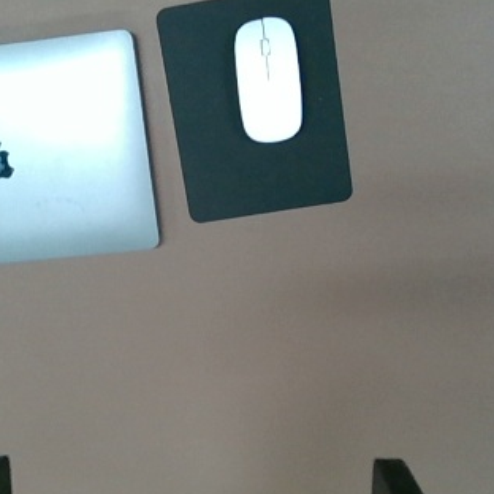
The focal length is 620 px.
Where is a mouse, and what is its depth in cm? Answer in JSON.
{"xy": [265, 41], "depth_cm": 56.3}
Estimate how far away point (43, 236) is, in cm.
62.6
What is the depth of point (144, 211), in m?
0.614
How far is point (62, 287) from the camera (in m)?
0.644
